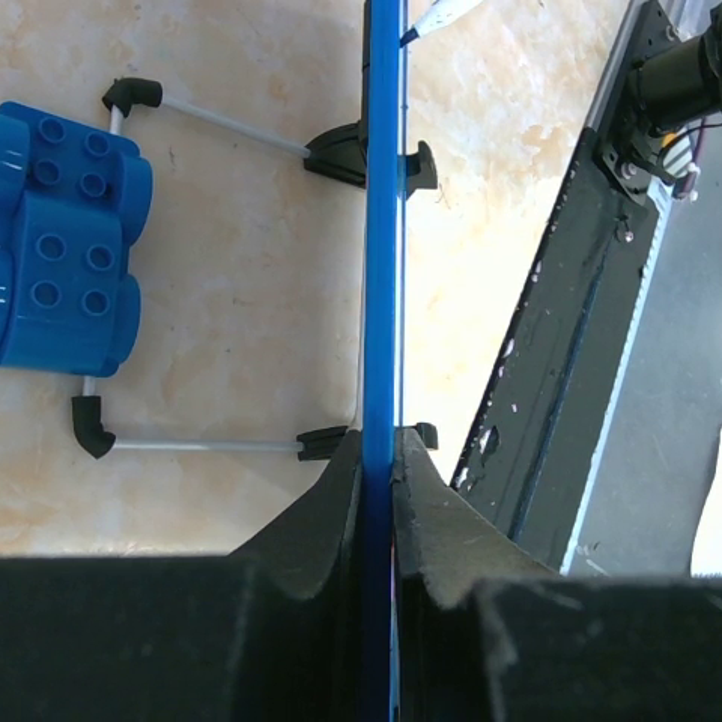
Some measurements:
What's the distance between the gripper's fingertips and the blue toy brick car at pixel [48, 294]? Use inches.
about 5.4 inches
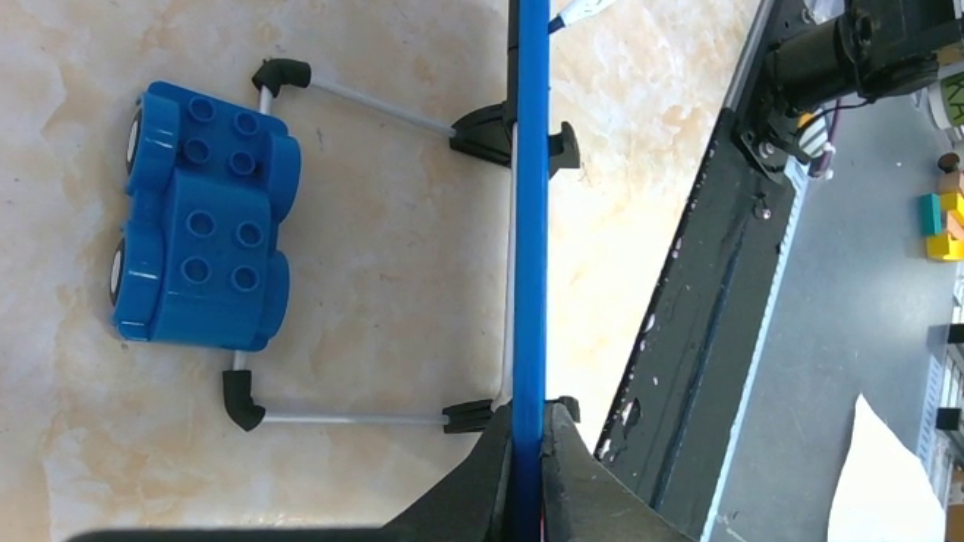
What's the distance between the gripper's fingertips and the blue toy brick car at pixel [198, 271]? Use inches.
about 5.4 inches
